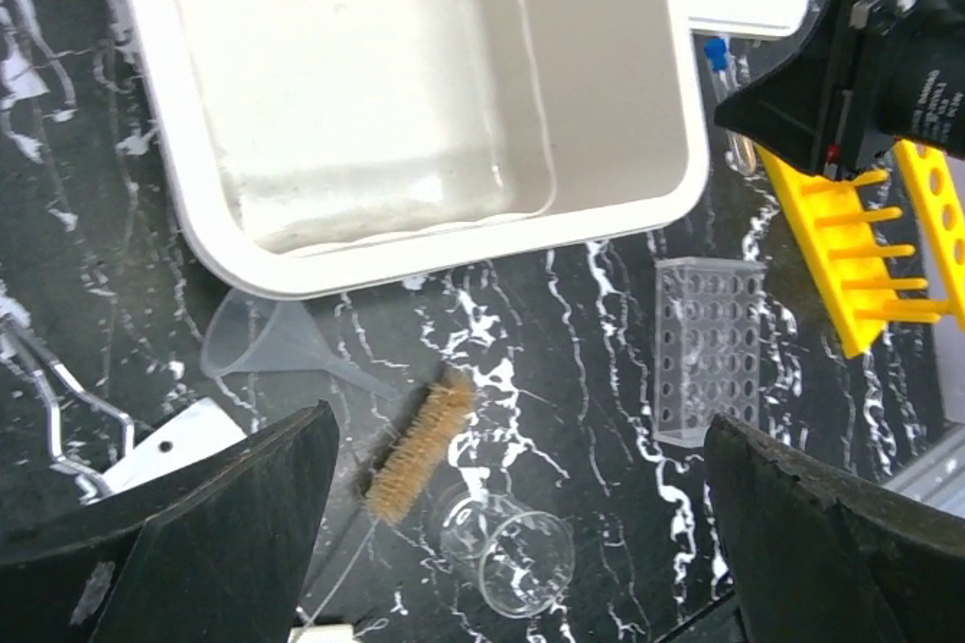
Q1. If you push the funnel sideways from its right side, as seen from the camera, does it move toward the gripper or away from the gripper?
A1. Away from the gripper

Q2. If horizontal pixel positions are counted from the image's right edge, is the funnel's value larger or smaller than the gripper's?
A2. Larger

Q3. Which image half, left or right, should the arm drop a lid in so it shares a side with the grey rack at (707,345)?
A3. Right

